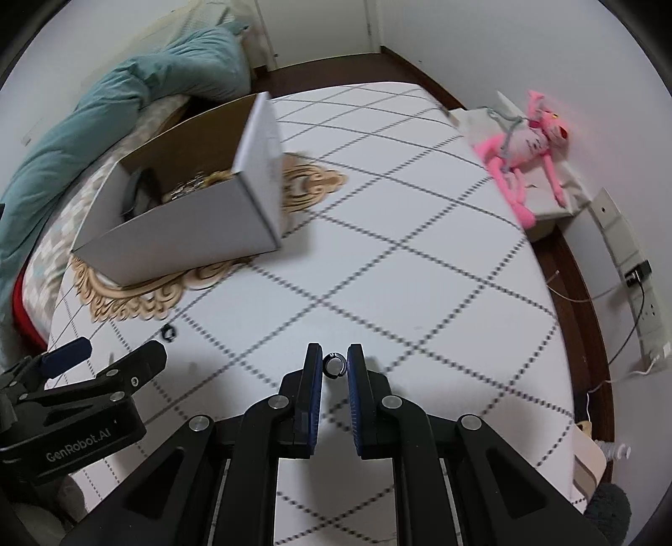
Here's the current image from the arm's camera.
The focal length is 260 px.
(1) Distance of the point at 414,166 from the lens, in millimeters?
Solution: Roughly 196 millimeters.
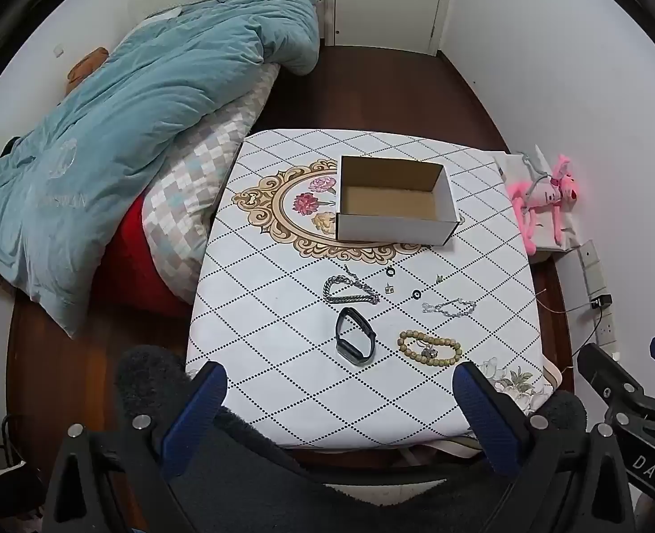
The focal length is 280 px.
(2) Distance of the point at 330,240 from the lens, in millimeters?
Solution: Roughly 430 millimeters.
